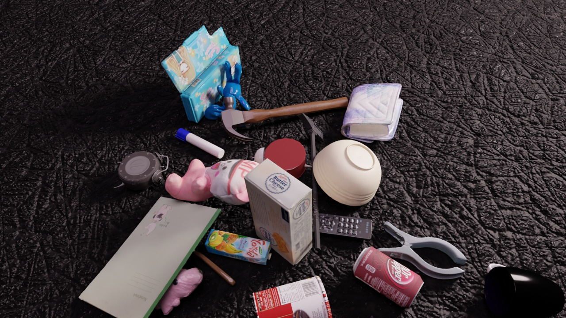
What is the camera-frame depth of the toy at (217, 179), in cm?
83.4
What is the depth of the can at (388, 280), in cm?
72.7
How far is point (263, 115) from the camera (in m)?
0.988
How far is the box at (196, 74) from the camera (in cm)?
103.1
